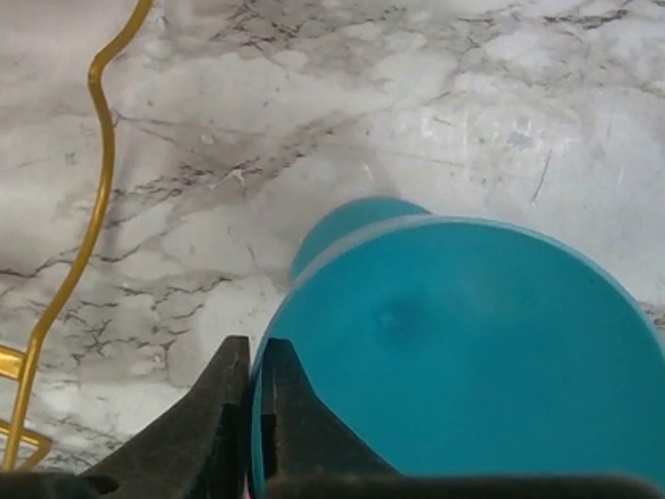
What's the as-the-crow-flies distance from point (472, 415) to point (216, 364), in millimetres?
75 millimetres
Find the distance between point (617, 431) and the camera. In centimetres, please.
15.4 centimetres
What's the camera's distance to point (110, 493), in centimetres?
6.9 centimetres
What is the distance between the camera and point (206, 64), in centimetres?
28.1 centimetres
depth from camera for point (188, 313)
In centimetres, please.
29.6 centimetres
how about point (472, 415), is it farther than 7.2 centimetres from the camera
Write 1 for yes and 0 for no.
1
